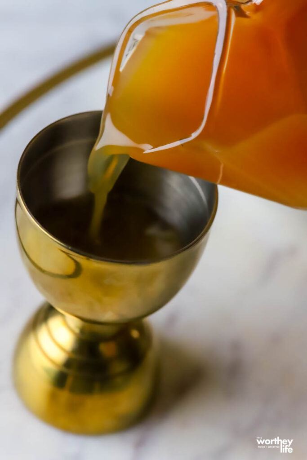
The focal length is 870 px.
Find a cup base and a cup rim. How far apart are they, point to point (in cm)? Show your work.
Cup base: at (85, 371), depth: about 23.3 cm
Cup rim: at (82, 252), depth: about 19.1 cm
Difference across the image: about 3.3 cm
Depth difference = 23.3 - 19.1 = 4.2 cm
Total distance = sqrt(difference across the image^2 + depth difference^2) = sqrt(3.3^2 + 4.2^2) = 5.3 cm
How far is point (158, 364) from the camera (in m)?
0.247
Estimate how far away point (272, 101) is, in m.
0.179
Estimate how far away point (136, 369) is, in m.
0.238
